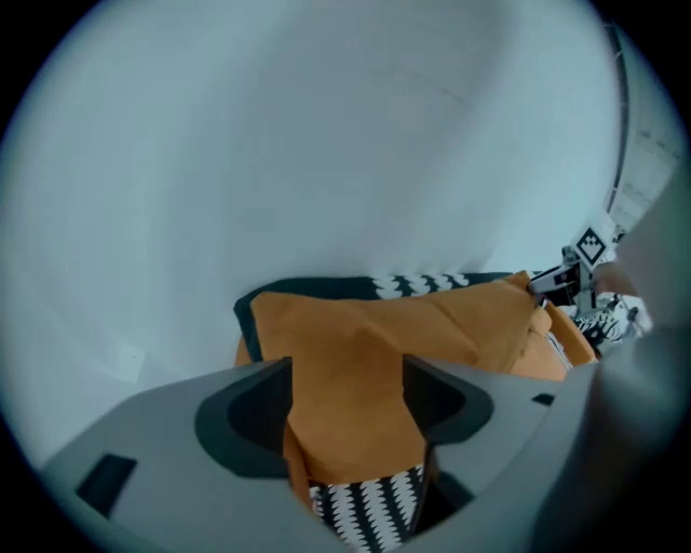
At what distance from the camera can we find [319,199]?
0.190 m

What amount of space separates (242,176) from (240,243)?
0.279 feet

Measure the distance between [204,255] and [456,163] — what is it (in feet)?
1.279

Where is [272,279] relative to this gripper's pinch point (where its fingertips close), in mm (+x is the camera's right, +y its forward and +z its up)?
(-119, 124, 51)

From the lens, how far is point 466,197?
234 mm

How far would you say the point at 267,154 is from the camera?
0.143 m

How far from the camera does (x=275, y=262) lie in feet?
0.734

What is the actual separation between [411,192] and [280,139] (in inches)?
7.25

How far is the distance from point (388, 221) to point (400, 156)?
0.307ft

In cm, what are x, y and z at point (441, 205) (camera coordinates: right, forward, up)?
(15.8, 23.6, 12.0)

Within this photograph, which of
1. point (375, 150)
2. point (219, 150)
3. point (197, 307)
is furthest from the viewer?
point (197, 307)

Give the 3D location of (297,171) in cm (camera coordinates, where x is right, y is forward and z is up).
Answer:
(-5.6, 16.3, 12.3)

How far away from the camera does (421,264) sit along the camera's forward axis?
0.302 m

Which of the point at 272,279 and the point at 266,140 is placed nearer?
the point at 266,140

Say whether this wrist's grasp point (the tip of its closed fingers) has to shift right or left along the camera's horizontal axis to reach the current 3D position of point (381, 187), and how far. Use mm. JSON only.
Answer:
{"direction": "right", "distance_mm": 39}

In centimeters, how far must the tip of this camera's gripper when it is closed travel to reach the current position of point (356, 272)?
17.5

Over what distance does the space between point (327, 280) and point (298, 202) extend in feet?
0.410

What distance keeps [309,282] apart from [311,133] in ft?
0.648

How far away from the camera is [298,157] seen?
0.154 metres

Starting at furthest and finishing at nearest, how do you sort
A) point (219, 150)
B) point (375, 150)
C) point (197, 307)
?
point (197, 307)
point (375, 150)
point (219, 150)

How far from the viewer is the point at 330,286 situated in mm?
256

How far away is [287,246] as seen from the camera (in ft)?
0.712

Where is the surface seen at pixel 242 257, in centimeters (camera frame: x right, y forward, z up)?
(-14.3, 20.2, 2.8)

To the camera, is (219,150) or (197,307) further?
(197,307)

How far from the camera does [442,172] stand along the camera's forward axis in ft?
0.652

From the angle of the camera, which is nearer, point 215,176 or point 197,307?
point 215,176
